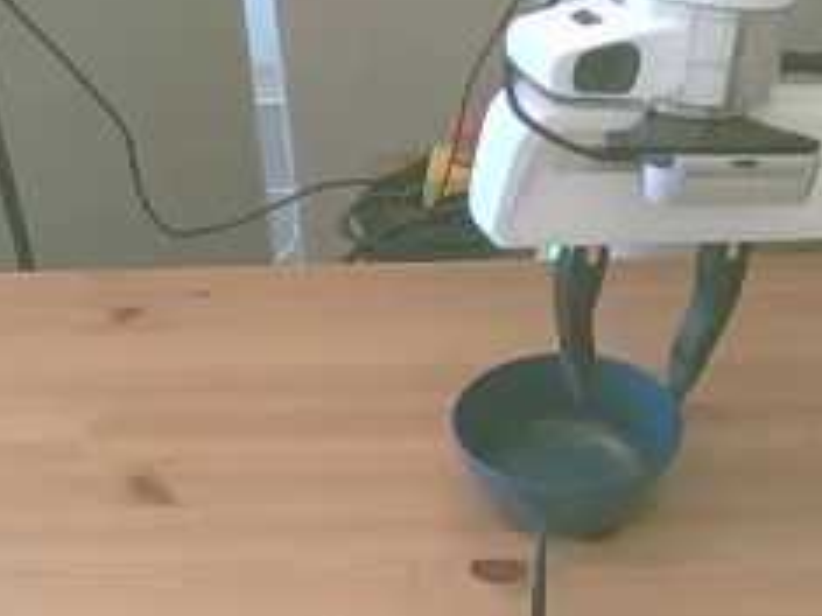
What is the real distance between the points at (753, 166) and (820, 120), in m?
0.04
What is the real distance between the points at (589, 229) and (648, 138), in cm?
5.2
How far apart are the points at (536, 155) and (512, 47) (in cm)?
5.6
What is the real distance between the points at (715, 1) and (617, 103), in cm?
6.1
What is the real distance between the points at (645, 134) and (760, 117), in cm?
6.2
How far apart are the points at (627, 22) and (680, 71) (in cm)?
3.4
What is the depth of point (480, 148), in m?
0.67
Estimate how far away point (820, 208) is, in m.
0.71
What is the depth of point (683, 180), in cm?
67.6
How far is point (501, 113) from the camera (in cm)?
65.0
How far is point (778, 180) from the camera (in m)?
0.69
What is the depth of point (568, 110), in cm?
62.9
